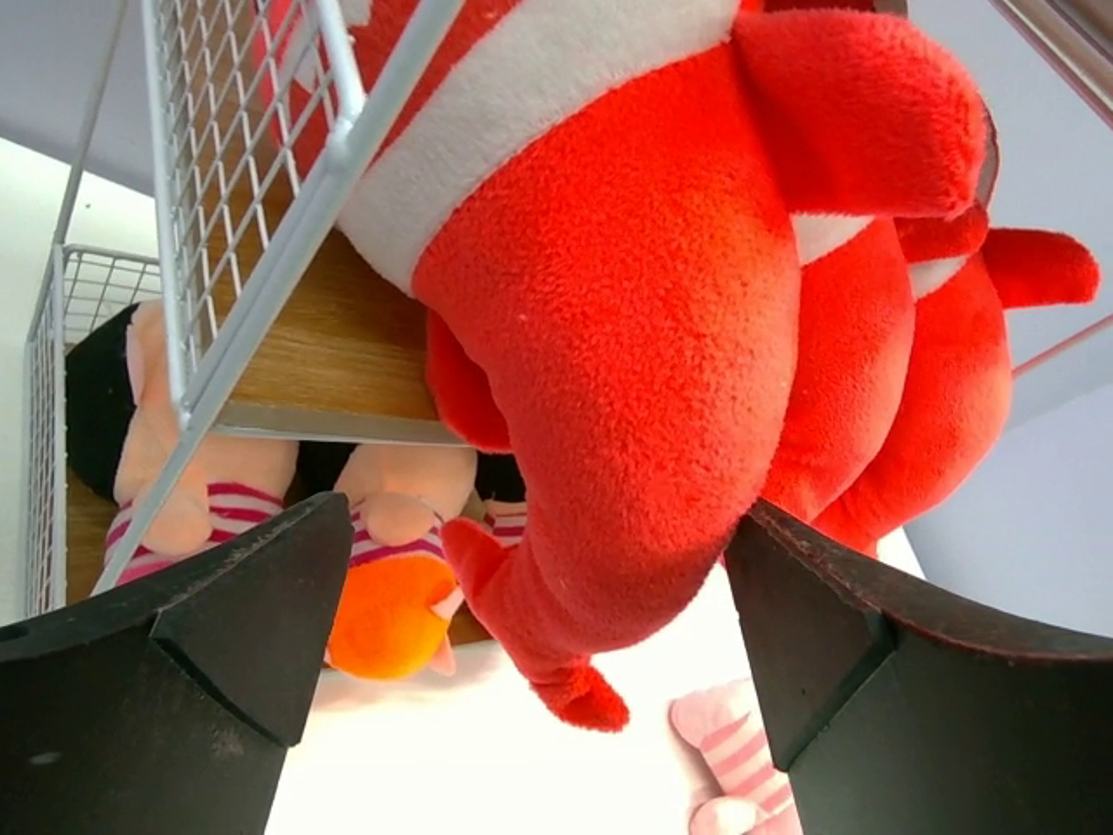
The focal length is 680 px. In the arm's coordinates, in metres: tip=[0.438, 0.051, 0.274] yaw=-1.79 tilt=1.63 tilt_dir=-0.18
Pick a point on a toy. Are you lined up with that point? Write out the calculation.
Toy: pixel (588, 174)
Going straight down, the gripper lands at: (534, 501)
Error right in the image ≈ -0.032 m, after correcting for the viewing angle (in raw pixels, the point is right of the landing spot)
Error up in the image ≈ 0.012 m
Image right, in the arm's axes = (cos(yaw), sin(yaw)) = (cos(-1.79), sin(-1.79)) = (-0.217, -0.976)
Image up, in the arm's axes = (-sin(yaw), cos(yaw)) = (0.976, -0.217)
Move = error right · image right + error up · image up = -0.032 · (-0.217, -0.976) + 0.012 · (0.976, -0.217) = (0.019, 0.029) m
New position = tip + move = (0.438, 0.051) + (0.019, 0.029) = (0.457, 0.080) m
Length of the move = √(0.019² + 0.029²) = 0.035 m
Lined up (within 0.02 m)? 0.035 ≥ 0.02, so no
